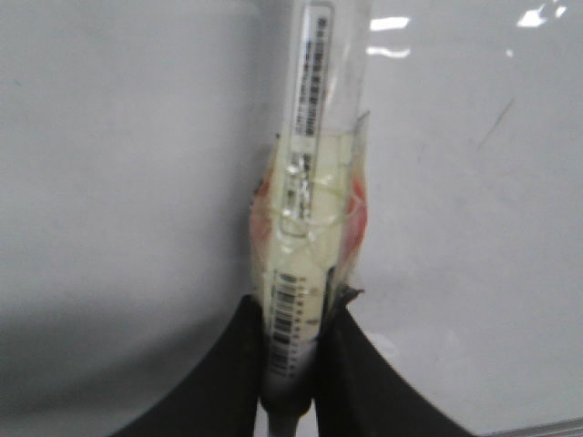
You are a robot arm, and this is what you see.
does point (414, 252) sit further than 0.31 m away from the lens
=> No.
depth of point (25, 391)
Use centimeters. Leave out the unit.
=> 13.6
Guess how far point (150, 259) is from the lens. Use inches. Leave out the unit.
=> 5.1
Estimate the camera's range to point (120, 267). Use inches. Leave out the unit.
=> 5.0
